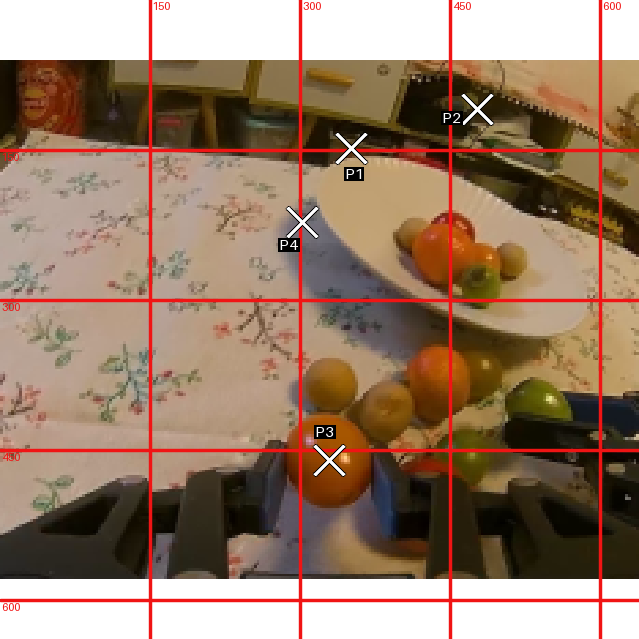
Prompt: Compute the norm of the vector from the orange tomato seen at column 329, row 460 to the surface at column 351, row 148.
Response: 1159 millimetres

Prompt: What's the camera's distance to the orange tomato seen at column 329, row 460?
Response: 133 millimetres

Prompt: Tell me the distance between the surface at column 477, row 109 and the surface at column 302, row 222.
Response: 1033 millimetres

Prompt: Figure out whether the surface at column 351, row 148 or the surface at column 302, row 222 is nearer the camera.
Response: the surface at column 302, row 222

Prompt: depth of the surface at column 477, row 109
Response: 1094 millimetres

